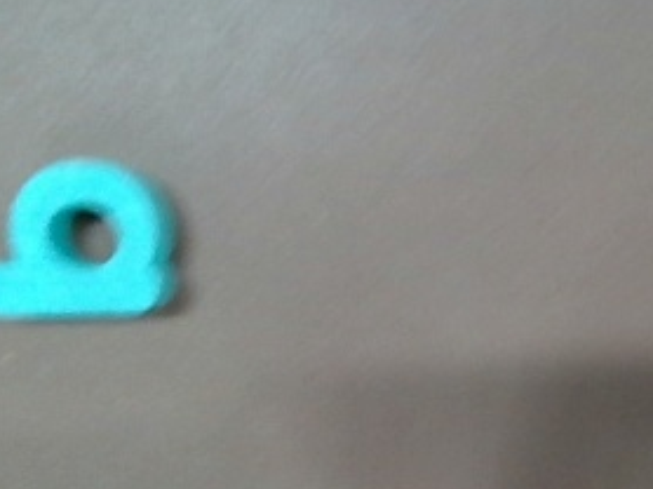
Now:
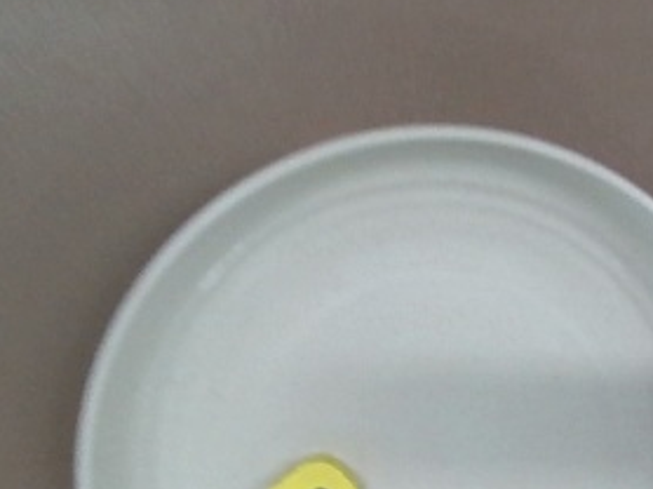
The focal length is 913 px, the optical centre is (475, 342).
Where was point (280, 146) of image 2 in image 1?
out of view
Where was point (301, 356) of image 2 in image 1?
out of view
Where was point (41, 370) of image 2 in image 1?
out of view
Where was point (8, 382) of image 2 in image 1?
out of view
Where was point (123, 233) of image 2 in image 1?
out of view
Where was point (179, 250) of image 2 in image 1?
out of view
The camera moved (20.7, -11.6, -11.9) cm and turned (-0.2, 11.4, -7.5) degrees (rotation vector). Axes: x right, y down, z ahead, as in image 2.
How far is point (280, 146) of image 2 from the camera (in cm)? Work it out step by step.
Match in image 1: out of view, so can't triangulate
Estimated depth ≈ 26.4 cm
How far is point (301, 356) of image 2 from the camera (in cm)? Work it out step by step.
Match in image 1: out of view, so can't triangulate
Estimated depth ≈ 26.8 cm
